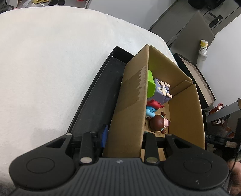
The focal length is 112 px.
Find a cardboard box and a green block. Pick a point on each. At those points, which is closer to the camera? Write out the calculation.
Cardboard box: pixel (132, 96), depth ≈ 13.5 cm
Green block: pixel (150, 84), depth ≈ 19.9 cm
Depths: 13.5 < 19.9
Closer to the camera: cardboard box
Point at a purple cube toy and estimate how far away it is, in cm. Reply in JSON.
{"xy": [162, 90], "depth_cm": 22.8}
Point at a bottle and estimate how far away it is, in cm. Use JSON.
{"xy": [203, 48], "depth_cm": 61.2}
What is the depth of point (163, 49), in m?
0.46
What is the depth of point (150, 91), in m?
0.21
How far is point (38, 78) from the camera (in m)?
0.16
